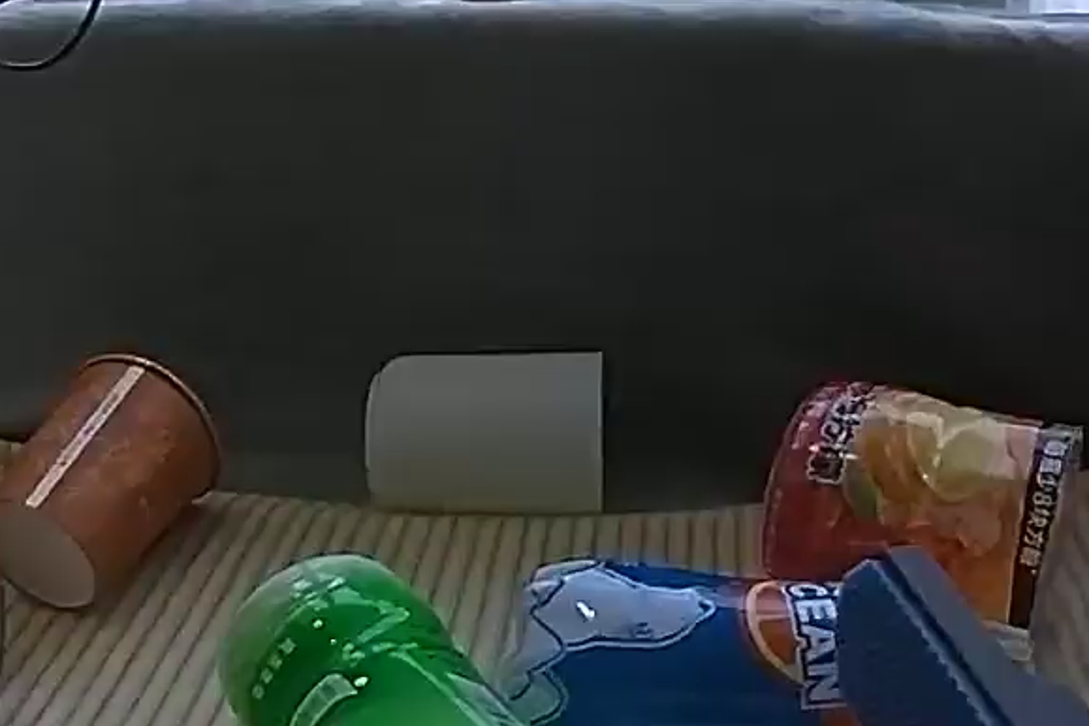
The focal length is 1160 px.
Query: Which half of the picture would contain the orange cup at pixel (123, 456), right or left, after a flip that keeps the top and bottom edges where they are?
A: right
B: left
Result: A
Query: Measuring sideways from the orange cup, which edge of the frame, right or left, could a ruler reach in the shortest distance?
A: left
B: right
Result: A
